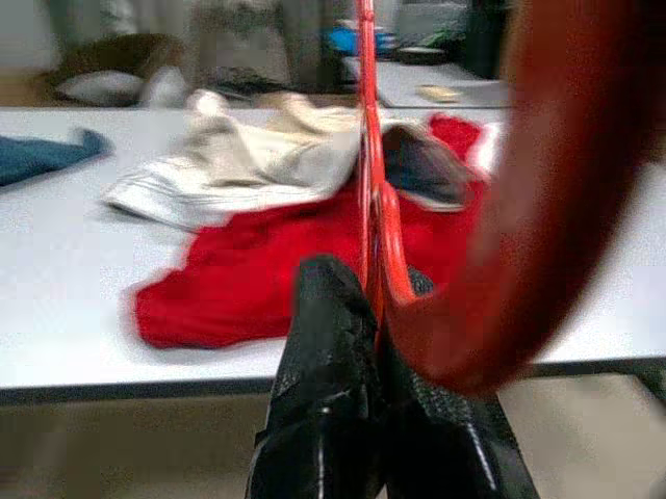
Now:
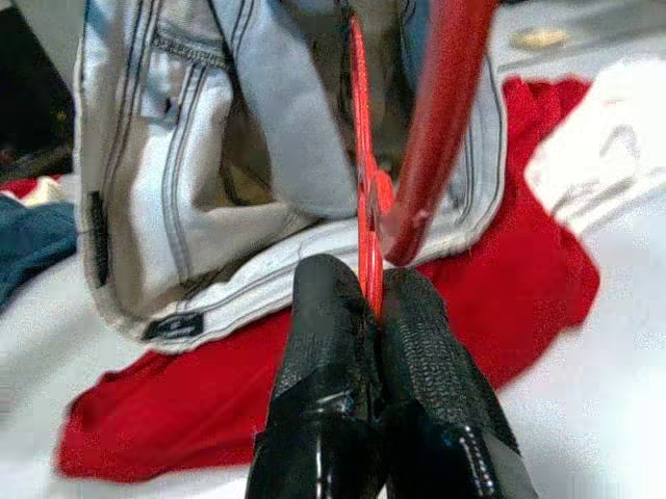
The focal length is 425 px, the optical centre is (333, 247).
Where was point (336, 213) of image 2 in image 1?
hidden
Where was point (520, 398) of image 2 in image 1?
hidden
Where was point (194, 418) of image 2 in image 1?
hidden
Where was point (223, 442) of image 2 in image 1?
hidden
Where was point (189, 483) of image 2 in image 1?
hidden
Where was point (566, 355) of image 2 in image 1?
hidden
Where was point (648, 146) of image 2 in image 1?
hidden
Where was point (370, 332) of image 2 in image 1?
on the gripper
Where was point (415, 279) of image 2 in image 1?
on the gripper
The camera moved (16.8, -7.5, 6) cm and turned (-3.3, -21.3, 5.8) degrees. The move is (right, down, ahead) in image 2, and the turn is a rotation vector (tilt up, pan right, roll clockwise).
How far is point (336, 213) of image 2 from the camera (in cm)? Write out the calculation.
Same point in image 1: hidden, so can't triangulate
Estimated depth ≈ 29.9 cm
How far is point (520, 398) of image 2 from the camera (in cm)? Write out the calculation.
Same point in image 1: hidden, so can't triangulate
Estimated depth ≈ 20.3 cm
